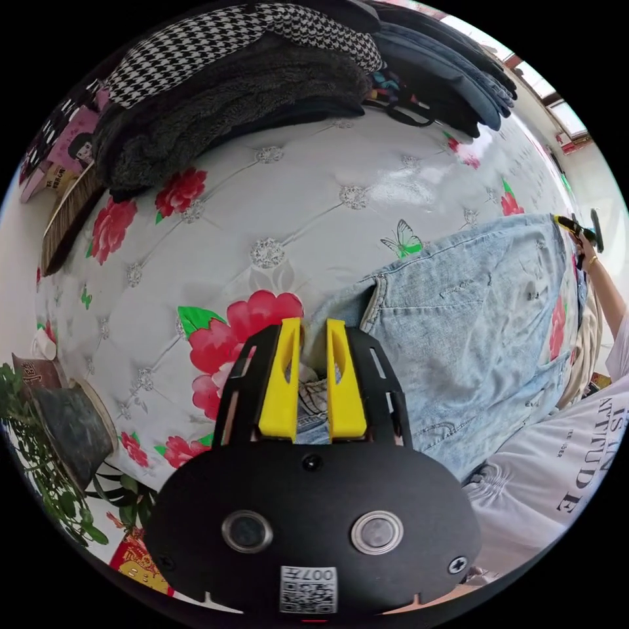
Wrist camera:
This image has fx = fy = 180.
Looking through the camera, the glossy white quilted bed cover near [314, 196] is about 194 mm away.
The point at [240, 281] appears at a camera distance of 194 mm.
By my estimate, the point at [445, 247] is 215 mm from the camera.
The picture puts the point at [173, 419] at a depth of 202 mm.
